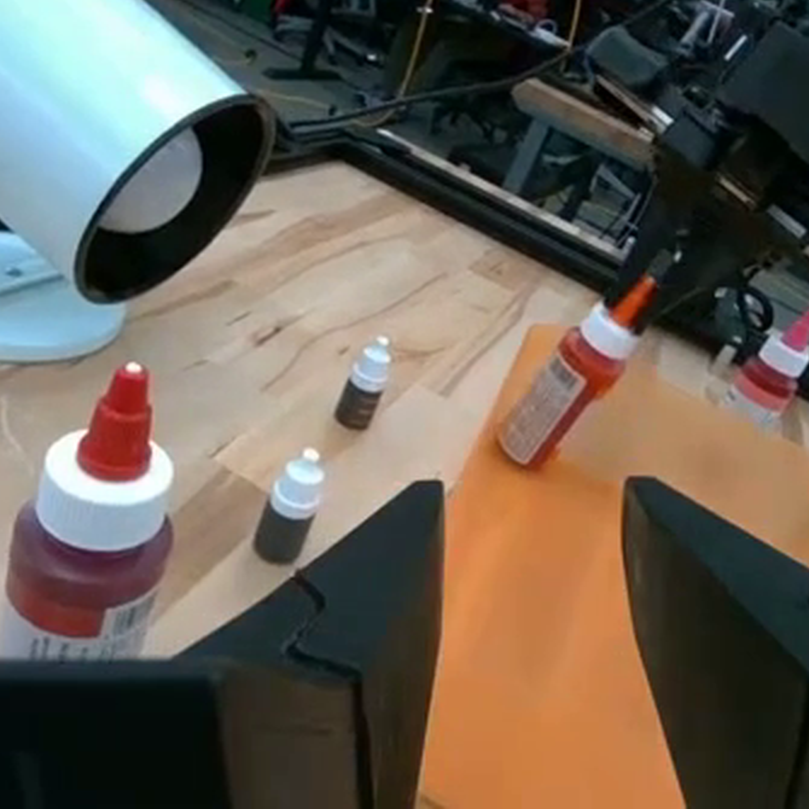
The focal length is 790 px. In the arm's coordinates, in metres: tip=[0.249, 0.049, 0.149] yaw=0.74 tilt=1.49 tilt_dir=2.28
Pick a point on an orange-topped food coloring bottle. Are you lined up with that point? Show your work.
Orange-topped food coloring bottle: at (554, 387)
Spot straight below the gripper: below the image
Offset right in the image ≈ 0.071 m
Offset up in the image ≈ 0.271 m
Image right, in the arm's axes = (cos(yaw), sin(yaw)) = (cos(0.74), sin(0.74)) = (0.738, 0.674)
Image up, in the arm's axes = (-sin(yaw), cos(yaw)) = (-0.674, 0.738)
Move = offset right · image right + offset up · image up = 0.071 · (0.738, 0.674) + 0.271 · (-0.674, 0.738) = (-0.130, 0.248) m
Target = tip + move = (0.249, 0.049) + (-0.130, 0.248) = (0.119, 0.297) m
Length of the move = √((-0.130)² + 0.248²) = 0.280 m
Lined up (within 0.02 m)? 0.280 ≥ 0.02, so no
